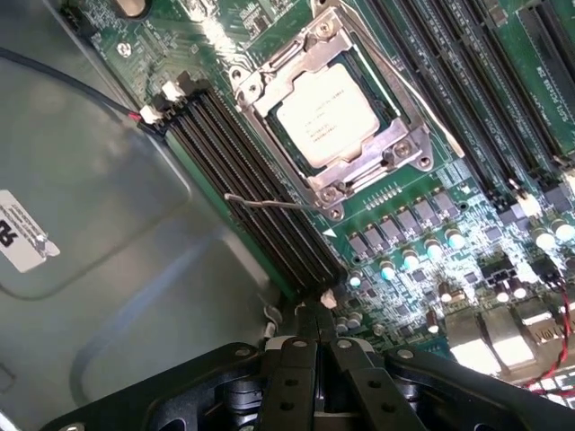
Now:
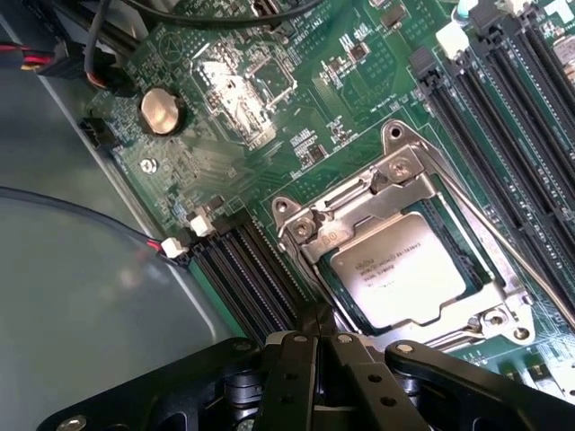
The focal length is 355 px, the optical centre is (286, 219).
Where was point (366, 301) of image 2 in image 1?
[305, 145]
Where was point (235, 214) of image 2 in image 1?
[199, 80]
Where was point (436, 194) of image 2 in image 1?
[352, 46]
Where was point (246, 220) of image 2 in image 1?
[208, 87]
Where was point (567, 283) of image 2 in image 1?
[455, 116]
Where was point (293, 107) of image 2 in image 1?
out of view
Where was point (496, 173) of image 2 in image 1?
[398, 27]
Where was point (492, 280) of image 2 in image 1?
[399, 116]
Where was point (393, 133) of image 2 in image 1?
[320, 1]
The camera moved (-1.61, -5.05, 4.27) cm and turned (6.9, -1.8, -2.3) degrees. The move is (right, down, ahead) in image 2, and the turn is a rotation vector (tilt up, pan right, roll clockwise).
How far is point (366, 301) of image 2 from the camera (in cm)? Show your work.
Same point in image 1: (305, 145)
Lens distortion: small
With the camera's turn undone = (305, 145) rotated by (-6.9, 1.8, 2.3) degrees = (318, 190)
Shift in y = 190 - 301 = -111 px
Pixels from centre = 190 - 219 = -29 px
Depth = (focal length * move down - pixels from centre * move ahead) / shift = (355 * (-5.05) - (-29) * 4.27) / (-111) = (-1792.75 - (-123.83)) / (-111) = -1668.92 / (-111) = 15.0 cm
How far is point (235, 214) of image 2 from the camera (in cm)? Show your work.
Same point in image 1: (199, 80)
Lens distortion: small
With the camera's turn undone = (199, 80) rotated by (-6.9, 1.8, 2.3) degrees = (218, 125)
Shift in y = 125 - 214 = -89 px
Pixels from centre = 125 - 219 = -94 px
Depth = (focal length * move down - pixels from centre * move ahead) / shift = (355 * (-5.05) - (-94) * 4.27) / (-89) = (-1792.75 - (-401.38)) / (-89) = -1391.37 / (-89) = 15.6 cm
